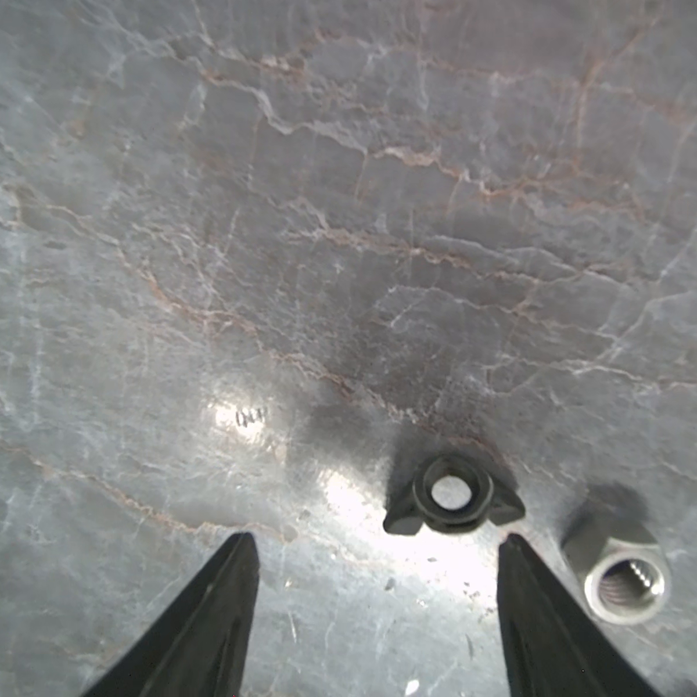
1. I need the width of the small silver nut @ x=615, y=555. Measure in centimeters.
2
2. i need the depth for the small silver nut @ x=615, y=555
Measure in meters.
0.10
